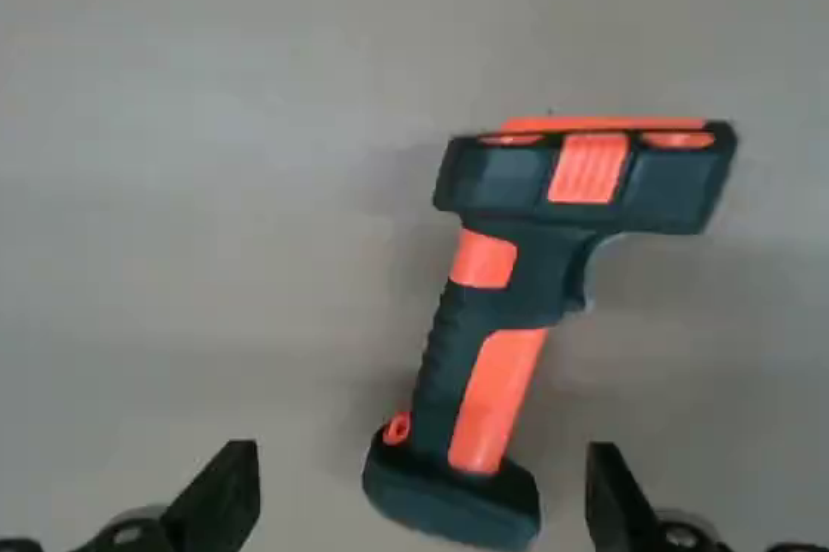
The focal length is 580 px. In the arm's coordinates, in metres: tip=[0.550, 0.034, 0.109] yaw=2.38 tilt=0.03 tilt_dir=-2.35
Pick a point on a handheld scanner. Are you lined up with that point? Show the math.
Handheld scanner: pixel (512, 334)
Spot straight below the gripper: (437, 379)
Gap right in the picture ≈ 0.028 m
Gap up in the picture ≈ 0.020 m
Picture right, in the arm's axes = (cos(yaw), sin(yaw)) = (cos(2.38), sin(2.38)) = (-0.724, 0.690)
Picture up, in the arm's axes = (-sin(yaw), cos(yaw)) = (-0.690, -0.724)
Move = gap right × picture right + gap up × picture up = 0.028 × (-0.724, 0.690) + 0.020 × (-0.690, -0.724) = (-0.034, 0.005) m
Goal = tip + move = (0.550, 0.034) + (-0.034, 0.005) = (0.516, 0.039) m
Length of the move = √((-0.034)² + 0.005²) = 0.034 m
Lined up (within 0.02 m)? 0.034 ≥ 0.02, so no
